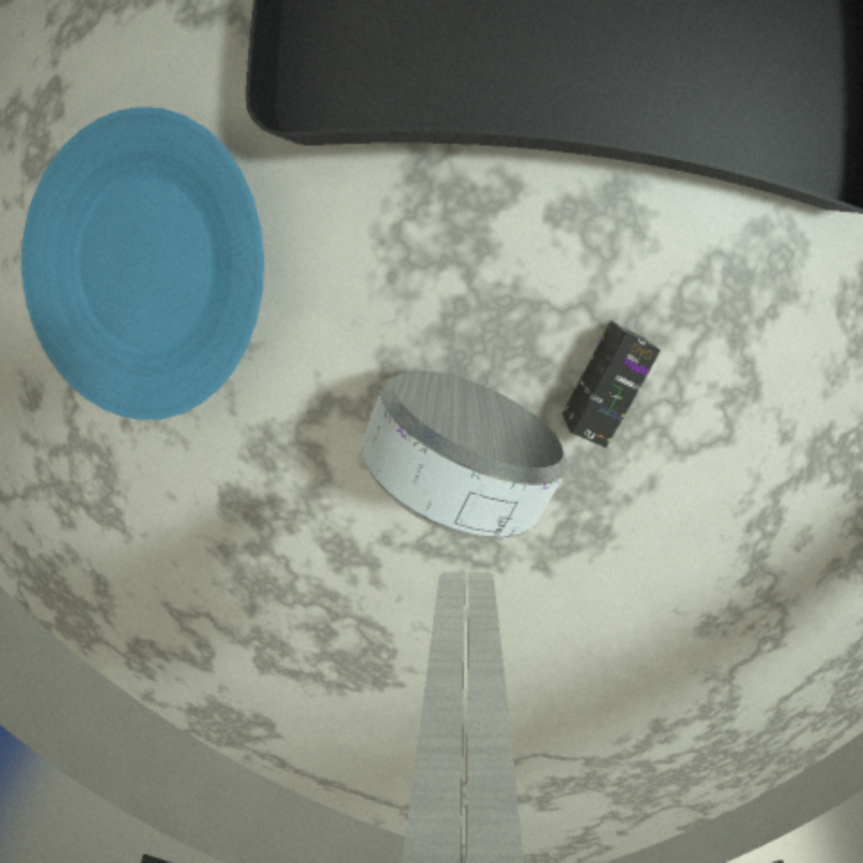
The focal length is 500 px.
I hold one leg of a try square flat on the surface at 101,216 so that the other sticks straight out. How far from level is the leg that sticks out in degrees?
89 deg.

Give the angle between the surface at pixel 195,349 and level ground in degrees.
26 deg.

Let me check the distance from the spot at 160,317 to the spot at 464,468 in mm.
188 millimetres.

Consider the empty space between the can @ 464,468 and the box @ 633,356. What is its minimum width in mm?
8 millimetres.

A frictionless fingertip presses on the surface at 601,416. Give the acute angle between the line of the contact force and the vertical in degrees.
0 deg.

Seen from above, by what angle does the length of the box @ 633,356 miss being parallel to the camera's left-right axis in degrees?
68 deg.

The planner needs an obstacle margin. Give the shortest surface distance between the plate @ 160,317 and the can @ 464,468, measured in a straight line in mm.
70 millimetres.

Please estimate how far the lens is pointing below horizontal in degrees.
65 deg.

